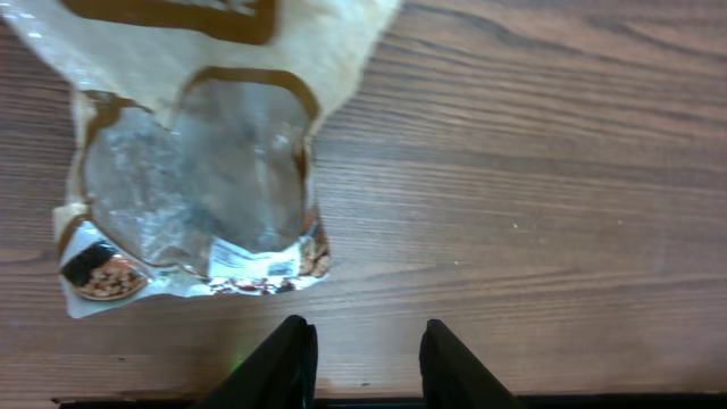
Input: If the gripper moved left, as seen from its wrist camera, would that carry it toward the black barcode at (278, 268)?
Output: yes
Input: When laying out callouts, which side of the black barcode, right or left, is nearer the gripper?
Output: right
